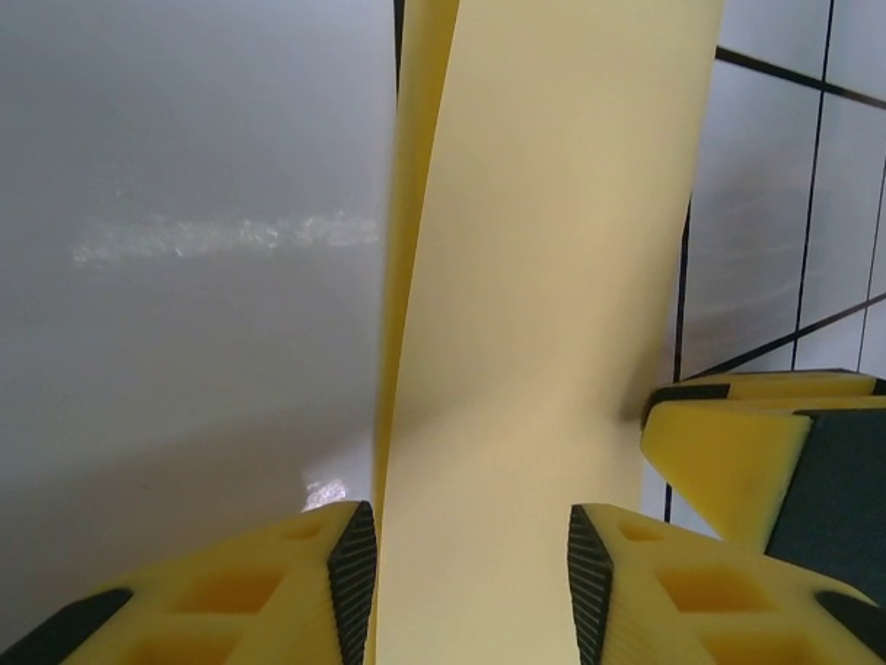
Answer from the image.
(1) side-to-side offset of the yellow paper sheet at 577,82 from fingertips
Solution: right: 2.4 cm
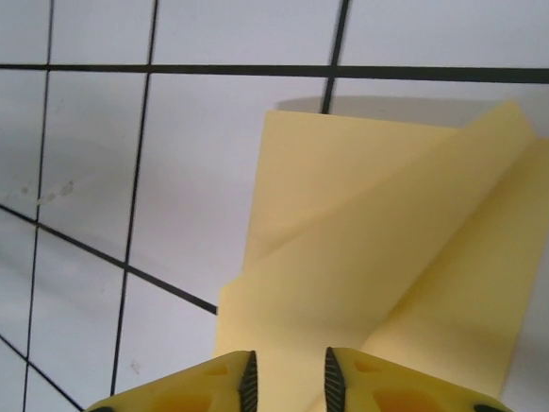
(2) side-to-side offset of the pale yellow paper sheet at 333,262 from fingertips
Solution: right: 1.5 cm
